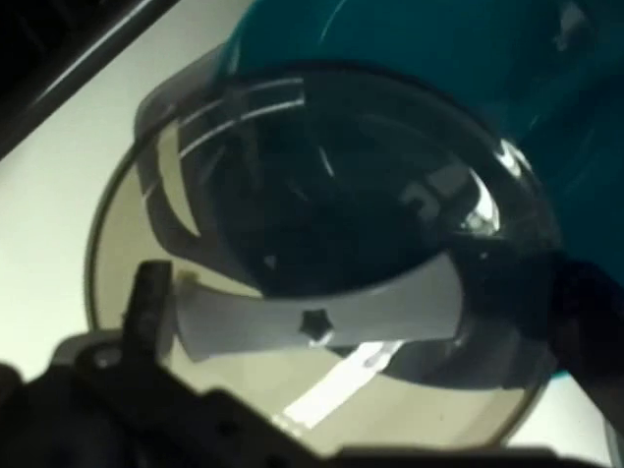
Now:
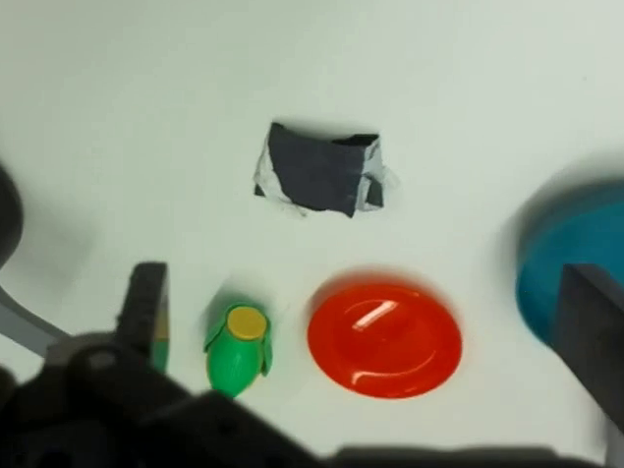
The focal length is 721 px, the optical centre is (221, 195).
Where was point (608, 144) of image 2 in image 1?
out of view
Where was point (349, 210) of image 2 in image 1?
out of view
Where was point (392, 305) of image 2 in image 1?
out of view
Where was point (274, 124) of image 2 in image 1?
out of view
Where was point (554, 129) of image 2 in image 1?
out of view
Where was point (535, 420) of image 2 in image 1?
out of view
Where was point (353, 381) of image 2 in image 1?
out of view
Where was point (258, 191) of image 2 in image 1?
out of view
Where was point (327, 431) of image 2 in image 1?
out of view
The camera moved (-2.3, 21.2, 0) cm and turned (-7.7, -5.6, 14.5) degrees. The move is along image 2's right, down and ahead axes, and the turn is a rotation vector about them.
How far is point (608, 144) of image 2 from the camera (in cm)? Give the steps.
Same point in image 1: out of view, so can't triangulate
Depth ≈ 35.9 cm
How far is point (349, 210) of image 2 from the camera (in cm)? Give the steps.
Same point in image 1: out of view, so can't triangulate
Depth ≈ 41.2 cm
